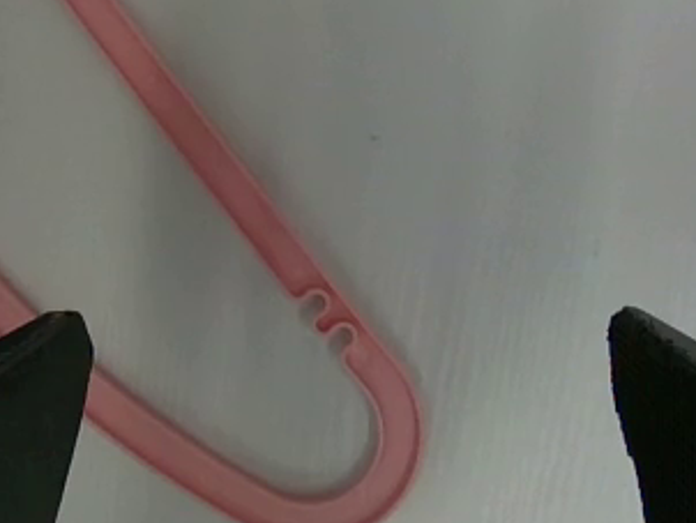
[request] Given 47 cm, is the spot at (183, 231) nearer the camera than that? Write 1 for yes and 0 for no.
[reply] 1
[request] Estimate the true distance between the spot at (471, 505) and the spot at (183, 231). In centimeters, please. Roughly is fine. Just the number.
[reply] 14
[request] Depth reading at the spot at (130, 249), in centimeters? Roughly is fine. Just the number.
[reply] 32
[request] Now find how far the spot at (130, 249) is from the spot at (388, 434). In centimeters, please. Roughly is fine. Just the number.
[reply] 11
